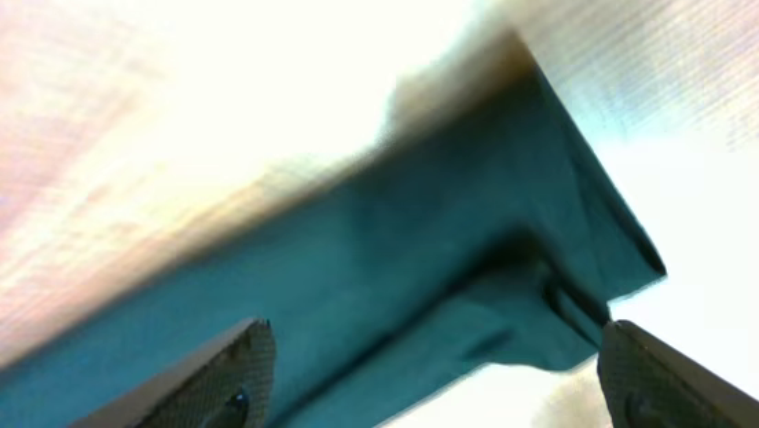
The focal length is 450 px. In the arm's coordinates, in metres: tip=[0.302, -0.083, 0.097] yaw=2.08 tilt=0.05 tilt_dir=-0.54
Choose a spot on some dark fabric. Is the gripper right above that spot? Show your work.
Dark fabric: at (426, 275)
Spot straight below the gripper: (447, 152)
Offset right in the image ≈ -0.009 m
Offset up in the image ≈ -0.065 m
Image right, in the arm's axes = (cos(yaw), sin(yaw)) = (cos(2.08), sin(2.08)) = (-0.487, 0.873)
Image up, in the arm's axes = (-sin(yaw), cos(yaw)) = (-0.873, -0.487)
Move = offset right × image right + offset up × image up = -0.009 × (-0.487, 0.873) + (-0.065) × (-0.873, -0.487) = (0.061, 0.024) m
Target = tip + move = (0.302, -0.083) + (0.061, 0.024) = (0.363, -0.059) m
Distance to move = √(0.061² + 0.024²) = 0.066 m
Lined up (within 0.02 m)? 0.066 ≥ 0.02, so no
